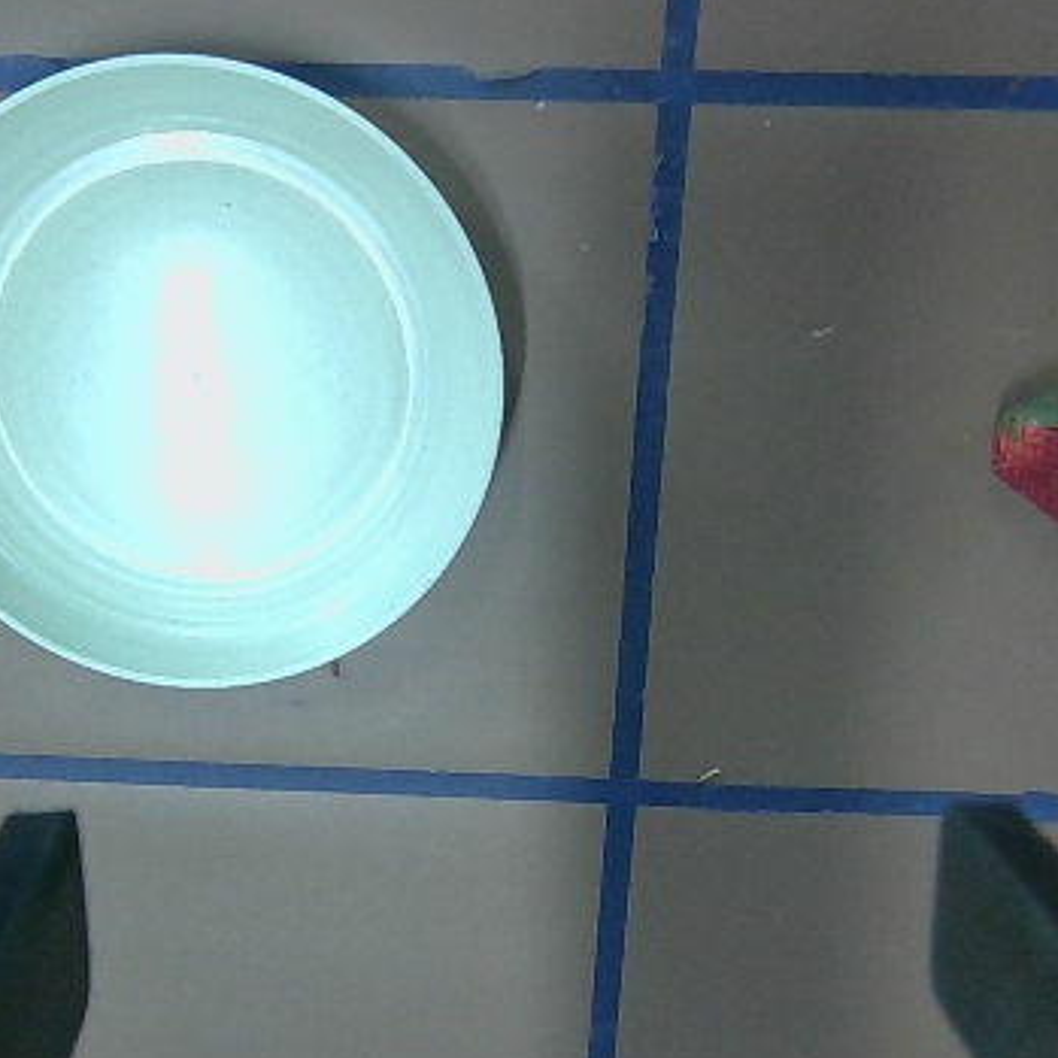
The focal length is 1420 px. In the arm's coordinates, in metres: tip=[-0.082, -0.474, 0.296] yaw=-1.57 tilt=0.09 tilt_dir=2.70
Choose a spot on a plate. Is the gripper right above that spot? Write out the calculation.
Plate: pixel (186, 374)
Spot straight below the gripper: (499, 355)
Gap right in the image ≈ -0.100 m
Gap up in the image ≈ -0.008 m
Image right, in the arm's axes = (cos(yaw), sin(yaw)) = (cos(-1.57), sin(-1.57)) = (0.001, -1.000)
Image up, in the arm's axes = (-sin(yaw), cos(yaw)) = (1.000, 0.001)
Move = gap right × image right + gap up × image up = -0.100 × (0.001, -1.000) + (-0.008) × (1.000, 0.001) = (-0.008, 0.100) m
Target = tip + move = (-0.082, -0.474) + (-0.008, 0.100) = (-0.090, -0.374) m
Distance to move = √((-0.008)² + 0.100²) = 0.100 m
Lined up (within 0.02 m)? 0.100 ≥ 0.02, so no
